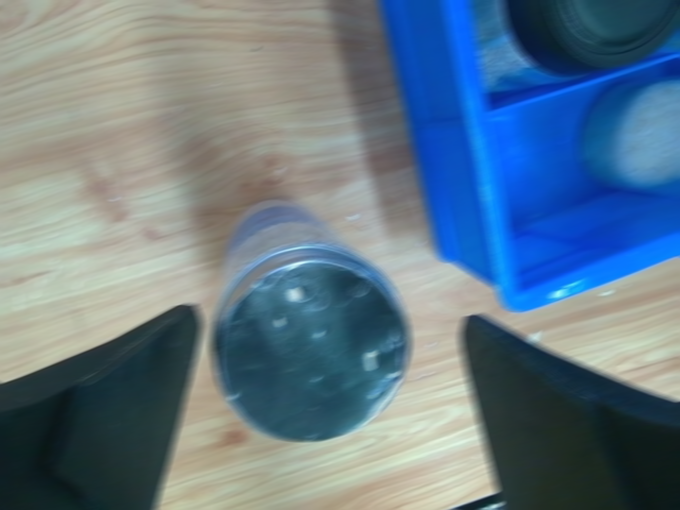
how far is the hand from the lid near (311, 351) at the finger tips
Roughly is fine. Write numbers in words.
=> twenty-four millimetres
